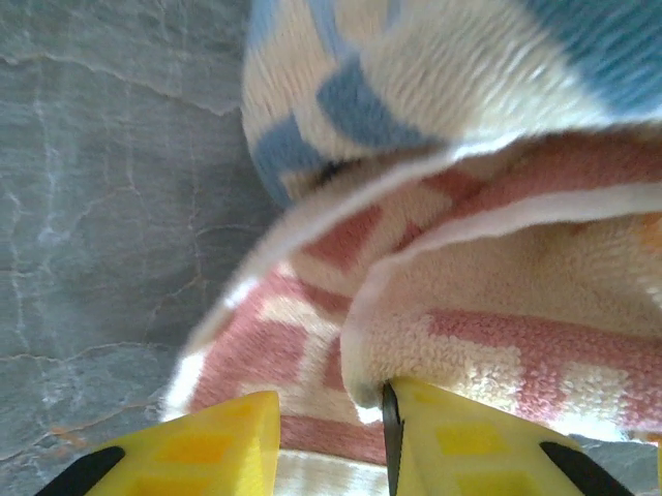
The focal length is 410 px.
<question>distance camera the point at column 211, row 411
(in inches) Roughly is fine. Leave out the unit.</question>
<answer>3</answer>
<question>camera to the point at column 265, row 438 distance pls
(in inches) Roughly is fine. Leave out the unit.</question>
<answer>3</answer>
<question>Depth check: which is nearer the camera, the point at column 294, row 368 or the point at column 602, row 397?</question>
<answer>point at column 602, row 397</answer>
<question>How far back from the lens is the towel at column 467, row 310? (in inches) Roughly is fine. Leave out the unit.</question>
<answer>4</answer>
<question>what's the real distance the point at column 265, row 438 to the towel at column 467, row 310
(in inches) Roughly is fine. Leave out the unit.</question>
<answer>2</answer>
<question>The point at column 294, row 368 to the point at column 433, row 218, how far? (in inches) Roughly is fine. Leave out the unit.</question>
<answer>2</answer>
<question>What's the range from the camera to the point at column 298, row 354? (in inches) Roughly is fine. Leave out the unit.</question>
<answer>5</answer>
